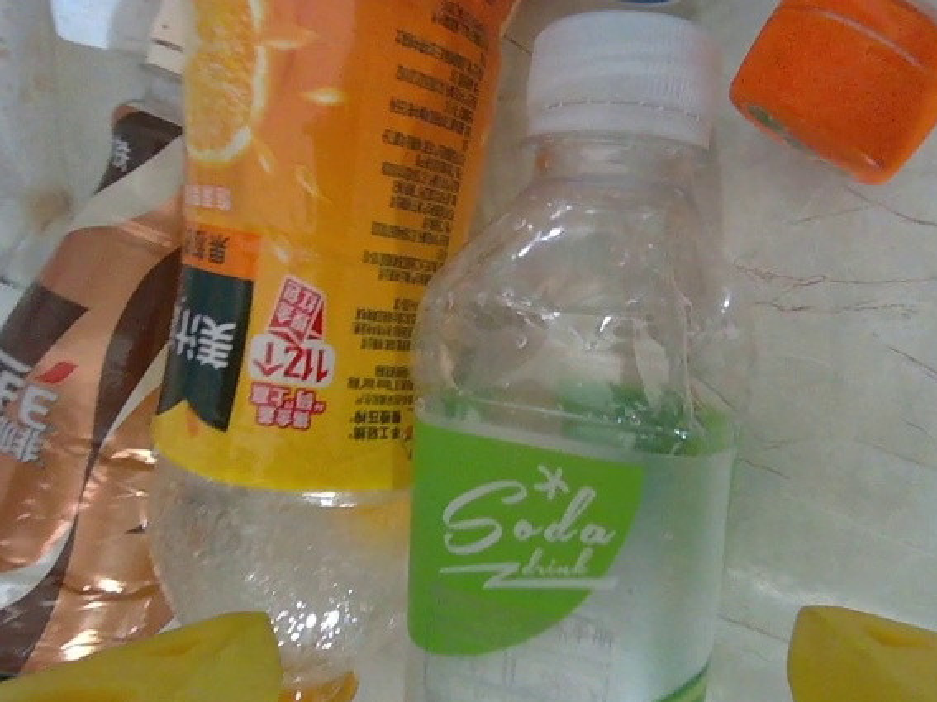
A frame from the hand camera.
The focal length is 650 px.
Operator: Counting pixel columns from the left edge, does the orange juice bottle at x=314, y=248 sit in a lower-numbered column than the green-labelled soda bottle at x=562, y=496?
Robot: yes
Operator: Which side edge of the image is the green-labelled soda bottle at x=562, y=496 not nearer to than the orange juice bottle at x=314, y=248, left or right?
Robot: left
